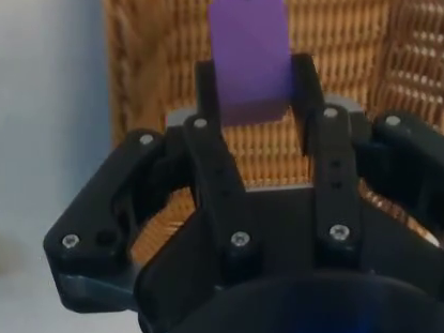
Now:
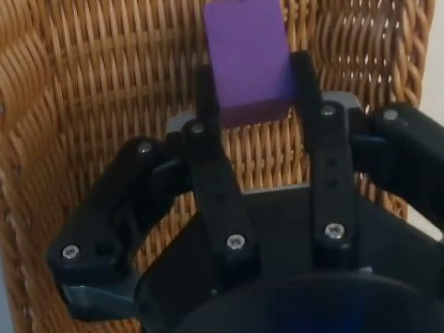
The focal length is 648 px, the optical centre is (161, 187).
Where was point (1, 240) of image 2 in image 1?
[114, 120]
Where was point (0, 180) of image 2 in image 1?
[121, 67]
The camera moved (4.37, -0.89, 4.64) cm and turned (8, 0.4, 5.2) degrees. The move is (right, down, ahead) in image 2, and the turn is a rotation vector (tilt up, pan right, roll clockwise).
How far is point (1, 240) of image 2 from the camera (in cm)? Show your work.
Match in image 1: (114, 120)
Lens distortion: small
With the camera's turn undone = (114, 120) rotated by (-8, -0.4, -5.2) degrees = (108, 215)
Parallax in x = 108 - 1 = 107 px
Pixels from centre = 108 - 161 = -53 px
Depth = (focal length * move right - pixels from centre * move ahead) / parallax = (648 * 4.37 - (-53) * 4.64) / 107 = (2831.76 - (-245.92)) / 107 = 3077.68 / 107 = 28.8 cm
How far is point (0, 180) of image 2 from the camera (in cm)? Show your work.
Match in image 1: (121, 67)
Lens distortion: small
With the camera's turn undone = (121, 67) rotated by (-8, -0.4, -5.2) degrees = (111, 163)
Parallax in x = 111 - 0 = 111 px
Pixels from centre = 111 - 161 = -50 px
Depth = (focal length * move right - pixels from centre * move ahead) / parallax = (648 * 4.37 - (-50) * 4.64) / 111 = (2831.76 - (-232)) / 111 = 3063.76 / 111 = 27.6 cm
